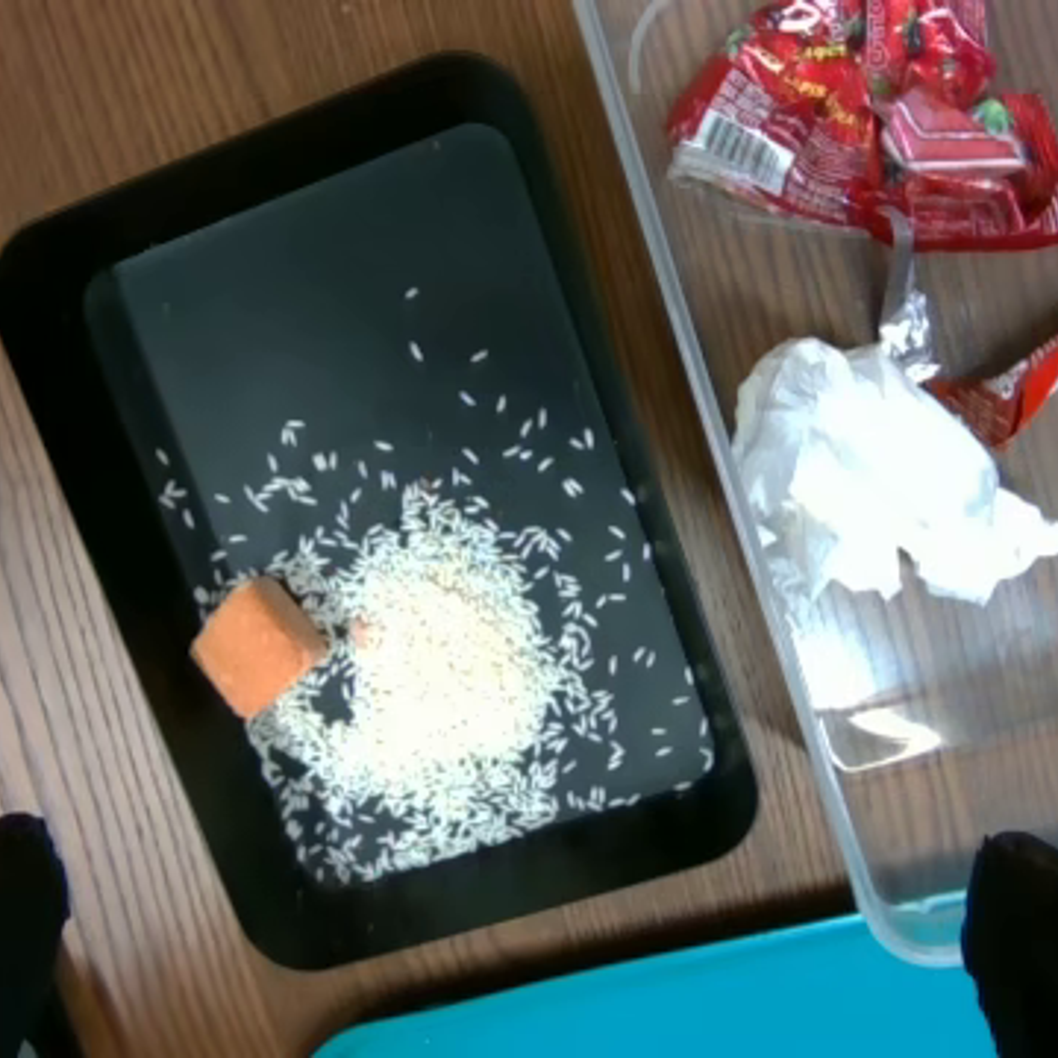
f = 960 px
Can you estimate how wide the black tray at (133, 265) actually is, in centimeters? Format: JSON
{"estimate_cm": 18.9}

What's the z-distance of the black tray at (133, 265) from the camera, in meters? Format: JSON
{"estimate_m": 0.338}

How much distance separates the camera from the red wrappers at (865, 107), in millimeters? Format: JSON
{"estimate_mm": 292}

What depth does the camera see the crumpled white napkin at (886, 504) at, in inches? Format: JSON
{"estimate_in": 11.0}

